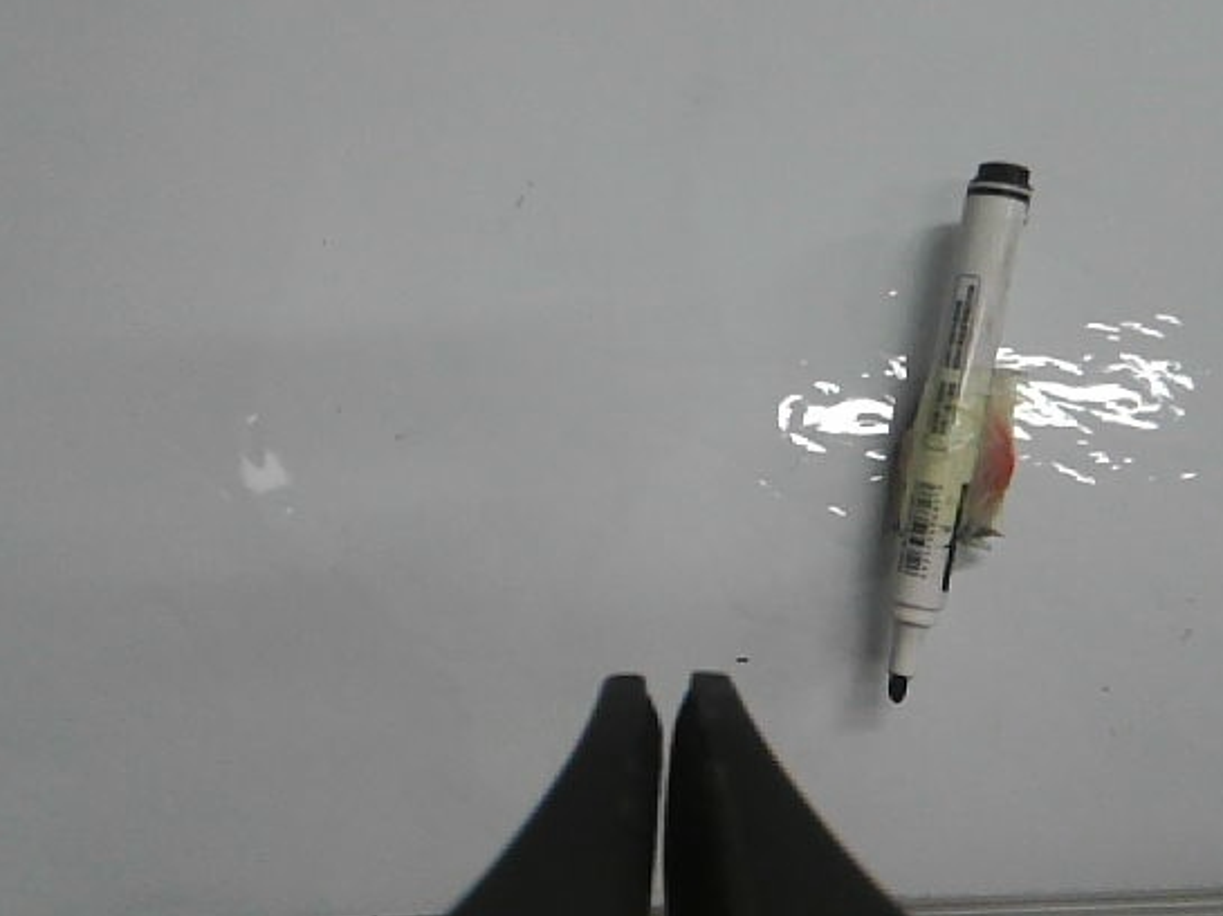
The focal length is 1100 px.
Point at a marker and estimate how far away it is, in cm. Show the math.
Location: (945, 434)
Edges: (891, 698), (1000, 161)
Apparent span = √((1000 - 891)² + (698 - 161)²) = 548 px
Physical span ≈ 13.5 cm
Depth = focal length × physical span / apparent span = 1100 × 13.5 / 548 = 27.1 cm
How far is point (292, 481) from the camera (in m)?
0.302
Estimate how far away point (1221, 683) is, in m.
0.296
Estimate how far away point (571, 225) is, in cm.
29.6
